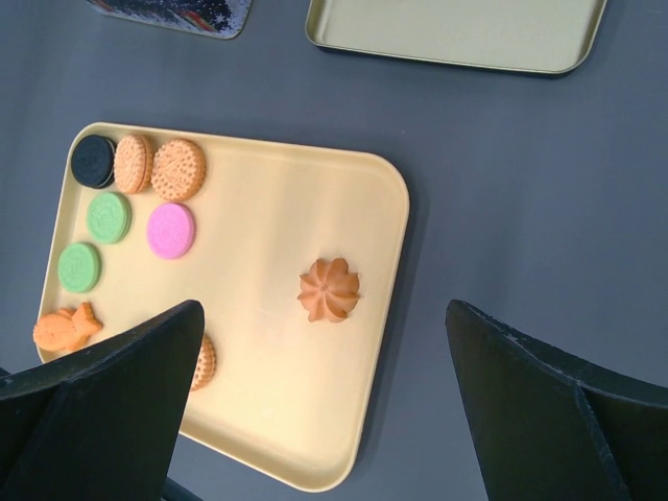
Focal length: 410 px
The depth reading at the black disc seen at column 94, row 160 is 343 mm.
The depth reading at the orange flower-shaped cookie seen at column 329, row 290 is 264 mm.
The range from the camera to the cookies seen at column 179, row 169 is 310 mm.
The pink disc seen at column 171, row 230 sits 316 mm from the camera.
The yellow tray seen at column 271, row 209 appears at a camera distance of 293 mm.
